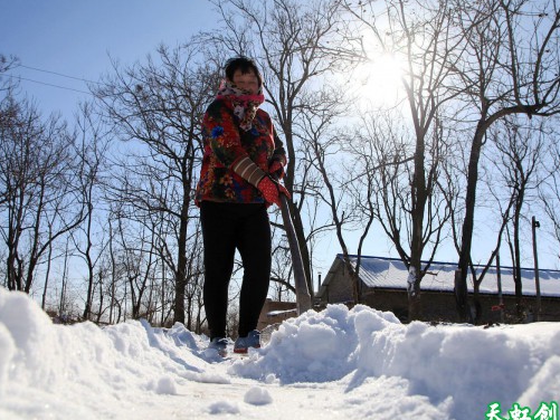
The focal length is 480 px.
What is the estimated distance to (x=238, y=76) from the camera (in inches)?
138

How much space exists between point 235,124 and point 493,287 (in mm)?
27797

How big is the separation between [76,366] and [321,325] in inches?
58.8

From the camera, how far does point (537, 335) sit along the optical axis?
4.14 feet

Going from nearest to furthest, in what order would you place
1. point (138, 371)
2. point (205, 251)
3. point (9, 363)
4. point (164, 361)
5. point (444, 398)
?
1. point (9, 363)
2. point (444, 398)
3. point (138, 371)
4. point (164, 361)
5. point (205, 251)

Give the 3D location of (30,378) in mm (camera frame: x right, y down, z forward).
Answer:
(-555, 375, 1082)

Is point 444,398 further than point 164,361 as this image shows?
No

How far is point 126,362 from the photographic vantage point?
1.69 meters

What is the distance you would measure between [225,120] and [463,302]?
24.8 ft

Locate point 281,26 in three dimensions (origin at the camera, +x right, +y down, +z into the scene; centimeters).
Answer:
(4, -534, 1403)

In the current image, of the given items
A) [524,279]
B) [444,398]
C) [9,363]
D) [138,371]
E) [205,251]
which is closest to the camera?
[9,363]

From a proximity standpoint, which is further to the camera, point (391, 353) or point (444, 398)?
point (391, 353)

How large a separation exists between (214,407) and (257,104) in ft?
8.34

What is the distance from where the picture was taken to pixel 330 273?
110 feet

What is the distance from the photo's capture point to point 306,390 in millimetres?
1960

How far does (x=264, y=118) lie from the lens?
3.73 meters

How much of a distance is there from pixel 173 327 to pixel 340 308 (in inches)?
64.0

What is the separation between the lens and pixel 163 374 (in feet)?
6.14

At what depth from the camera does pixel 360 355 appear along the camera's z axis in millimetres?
2184

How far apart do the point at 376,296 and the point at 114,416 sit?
26519mm

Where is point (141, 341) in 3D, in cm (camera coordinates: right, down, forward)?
(-60, 57, 208)

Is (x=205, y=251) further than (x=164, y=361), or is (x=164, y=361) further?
(x=205, y=251)

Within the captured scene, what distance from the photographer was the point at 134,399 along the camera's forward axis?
1415 millimetres
